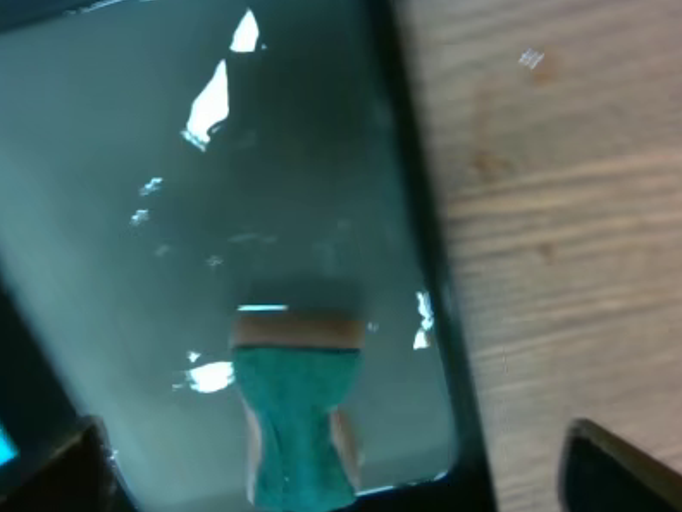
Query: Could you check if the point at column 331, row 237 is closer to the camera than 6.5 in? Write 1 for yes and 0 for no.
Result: 0
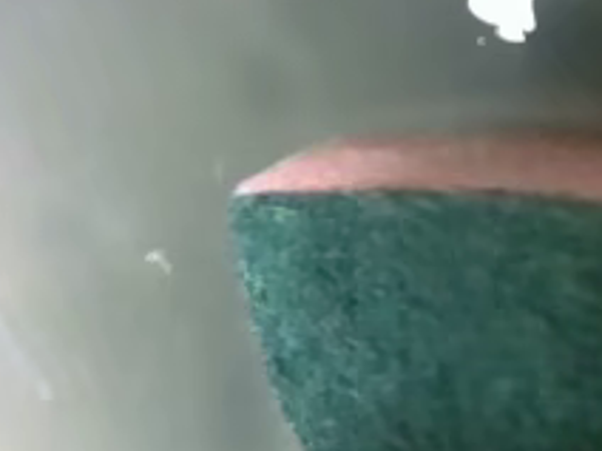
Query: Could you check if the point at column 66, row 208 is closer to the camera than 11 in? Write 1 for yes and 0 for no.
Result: 1
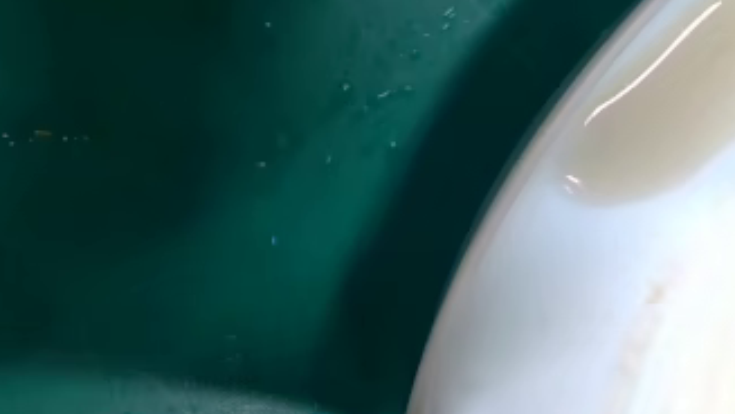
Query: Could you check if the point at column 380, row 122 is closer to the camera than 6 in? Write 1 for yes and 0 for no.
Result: 1
